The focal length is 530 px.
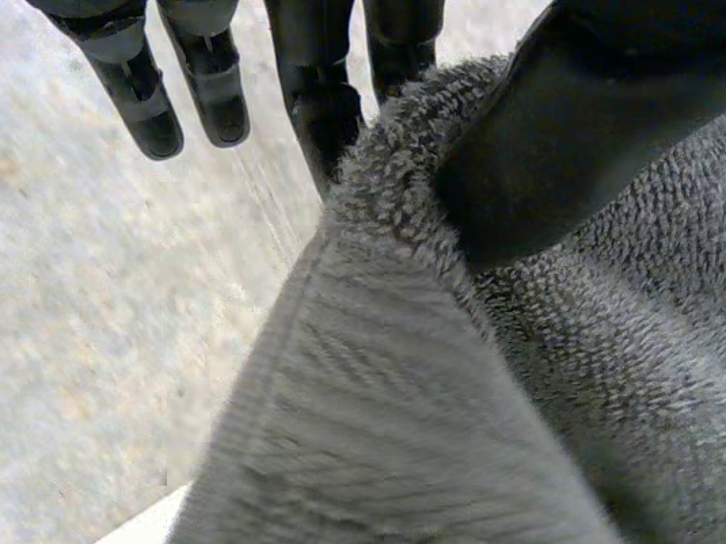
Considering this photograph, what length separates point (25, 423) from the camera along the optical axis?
0.574 meters

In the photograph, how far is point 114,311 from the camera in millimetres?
619

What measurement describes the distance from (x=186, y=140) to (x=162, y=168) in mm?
47

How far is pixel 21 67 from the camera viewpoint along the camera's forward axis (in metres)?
0.588

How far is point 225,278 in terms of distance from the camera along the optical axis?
0.675 m

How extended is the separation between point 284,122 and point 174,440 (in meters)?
0.427

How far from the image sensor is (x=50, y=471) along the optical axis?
57.9cm

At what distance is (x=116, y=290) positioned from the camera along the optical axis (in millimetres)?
621

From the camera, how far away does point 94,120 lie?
624mm

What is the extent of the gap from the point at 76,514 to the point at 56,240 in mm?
304

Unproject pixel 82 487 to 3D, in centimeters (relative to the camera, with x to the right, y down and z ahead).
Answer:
(-31.1, 24.0, 58.9)

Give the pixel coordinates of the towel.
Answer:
(493, 453)

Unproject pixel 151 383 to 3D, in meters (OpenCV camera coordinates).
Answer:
(-0.248, 0.131, 0.629)

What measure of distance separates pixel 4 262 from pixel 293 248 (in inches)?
12.61

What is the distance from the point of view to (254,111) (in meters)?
0.709
